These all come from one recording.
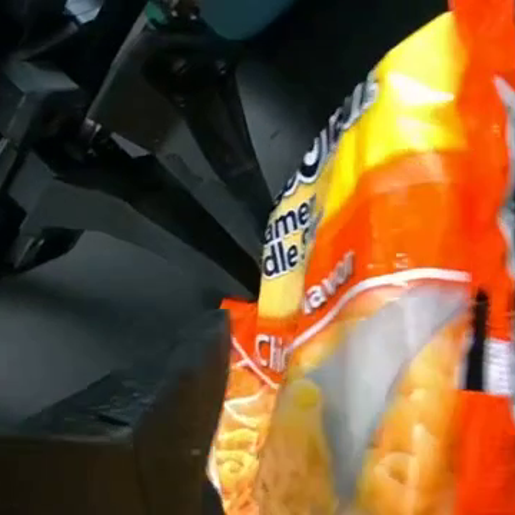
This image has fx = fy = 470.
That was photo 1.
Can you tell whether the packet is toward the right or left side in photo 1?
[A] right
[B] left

A

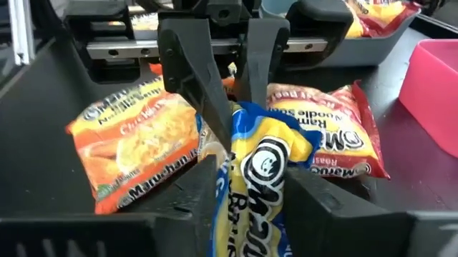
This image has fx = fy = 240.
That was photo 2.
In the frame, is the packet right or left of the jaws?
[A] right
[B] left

A

